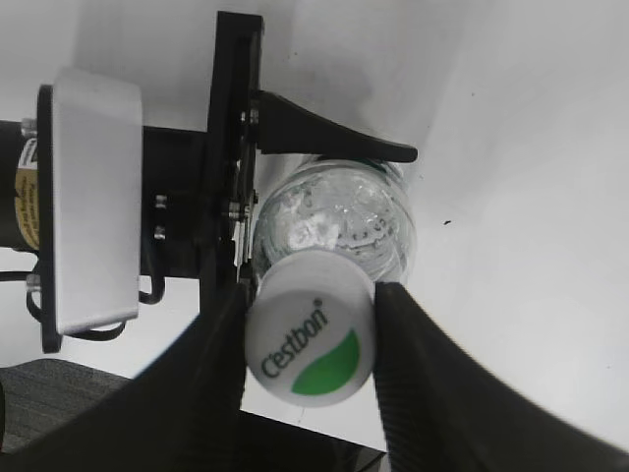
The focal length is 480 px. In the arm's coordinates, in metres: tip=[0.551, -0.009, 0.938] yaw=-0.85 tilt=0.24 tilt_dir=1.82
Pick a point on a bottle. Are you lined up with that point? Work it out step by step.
Bottle: at (335, 233)
Spot straight below the gripper: (312, 318)
Error right in the image ≈ 0.000 m
Error up in the image ≈ 0.006 m
Image right, in the arm's axes = (cos(yaw), sin(yaw)) = (cos(-0.85), sin(-0.85)) = (0.660, -0.751)
Image up, in the arm's axes = (-sin(yaw), cos(yaw)) = (0.751, 0.660)
Move = error right × image right + error up × image up = 0.000 × (0.660, -0.751) + 0.006 × (0.751, 0.660) = (0.005, 0.004) m
Goal = tip + move = (0.551, -0.009) + (0.005, 0.004) = (0.556, -0.005) m
Distance to move = √(0.005² + 0.004²) = 0.006 m
Lined up (within 0.02 m)? 0.006 < 0.02, so yes
